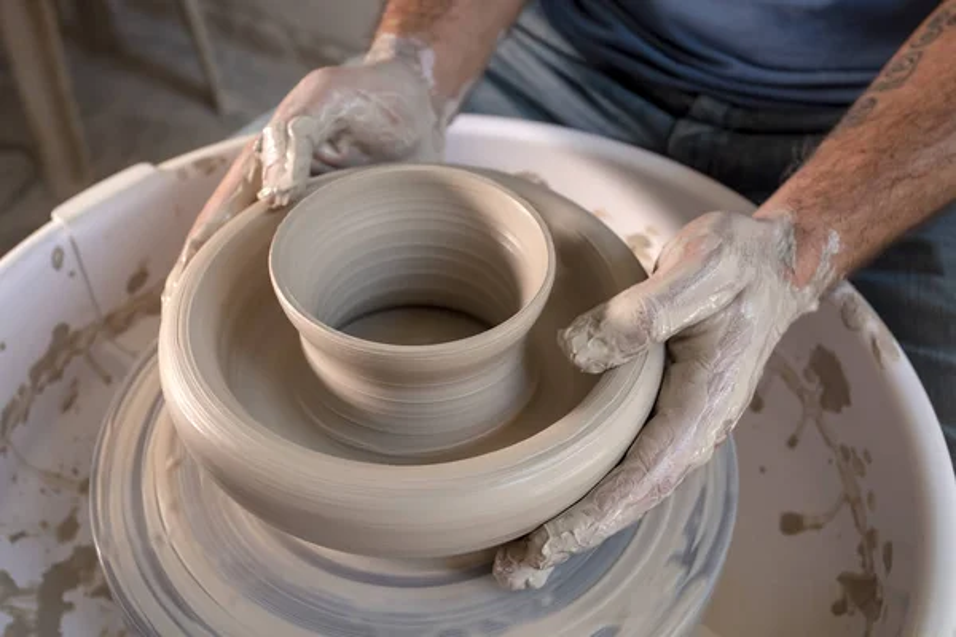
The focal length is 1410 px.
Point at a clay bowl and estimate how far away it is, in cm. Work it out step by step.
Position in the image: (368, 488)
Opposite edges: (168, 397), (650, 397)
Size in the image = 650 − 168 = 482 px
Real size ≈ 22.2 cm
Depth = focal length × real size / size in the image = 1410 × 22.2 / 482 = 64.9 cm
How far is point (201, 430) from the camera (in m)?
0.634
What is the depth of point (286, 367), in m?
0.718
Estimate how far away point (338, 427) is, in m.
0.689
